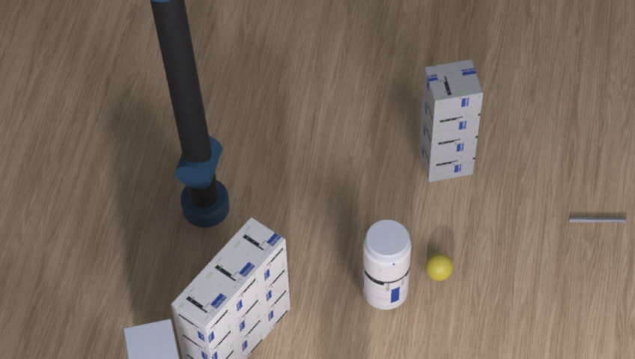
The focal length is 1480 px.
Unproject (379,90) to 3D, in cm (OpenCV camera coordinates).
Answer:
(9.6, -13.8, 231.3)

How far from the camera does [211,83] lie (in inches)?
91.60

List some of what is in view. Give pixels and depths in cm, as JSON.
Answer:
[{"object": "ball", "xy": [439, 266], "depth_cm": 209.6}]

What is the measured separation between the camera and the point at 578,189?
2.21 metres

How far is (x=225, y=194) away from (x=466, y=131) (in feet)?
1.19

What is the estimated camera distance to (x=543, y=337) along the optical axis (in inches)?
81.62

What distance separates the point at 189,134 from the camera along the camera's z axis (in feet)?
6.57

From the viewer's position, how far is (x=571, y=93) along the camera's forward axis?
230.3 centimetres

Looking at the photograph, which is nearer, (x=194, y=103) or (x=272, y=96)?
(x=194, y=103)

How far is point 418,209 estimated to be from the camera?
219.3cm

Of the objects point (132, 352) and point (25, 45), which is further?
point (25, 45)

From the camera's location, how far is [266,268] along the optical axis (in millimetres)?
1941

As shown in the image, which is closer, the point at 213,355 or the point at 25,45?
the point at 213,355

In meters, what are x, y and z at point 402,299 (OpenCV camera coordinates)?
(0.120, 0.169, 2.091)

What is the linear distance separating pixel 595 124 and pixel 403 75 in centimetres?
30.7

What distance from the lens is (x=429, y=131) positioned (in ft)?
7.00

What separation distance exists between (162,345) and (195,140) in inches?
12.66

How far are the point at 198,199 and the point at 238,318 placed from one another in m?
0.25
